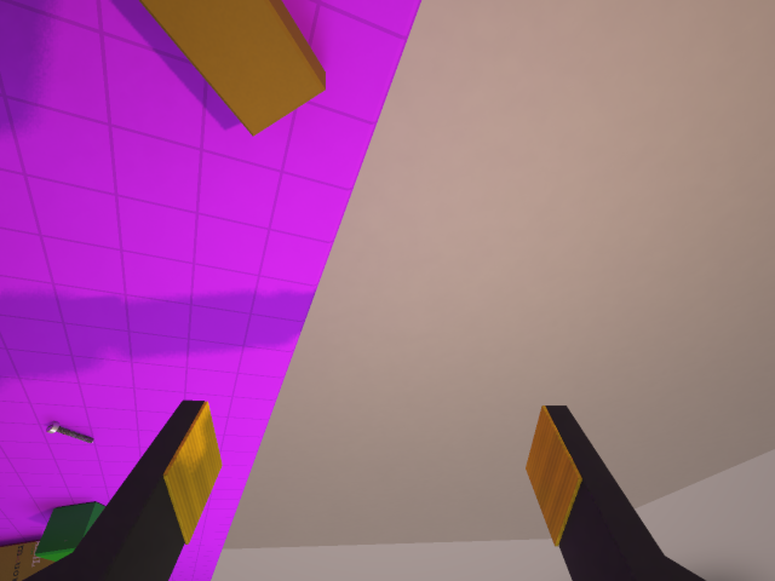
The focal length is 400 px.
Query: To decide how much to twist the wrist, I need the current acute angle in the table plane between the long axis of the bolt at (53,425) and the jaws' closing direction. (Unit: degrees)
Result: about 61°
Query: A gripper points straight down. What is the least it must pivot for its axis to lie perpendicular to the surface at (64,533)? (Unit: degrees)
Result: about 90°
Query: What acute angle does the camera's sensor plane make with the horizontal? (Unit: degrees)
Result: about 46°
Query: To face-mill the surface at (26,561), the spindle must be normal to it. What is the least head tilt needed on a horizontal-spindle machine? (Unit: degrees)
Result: about 21°
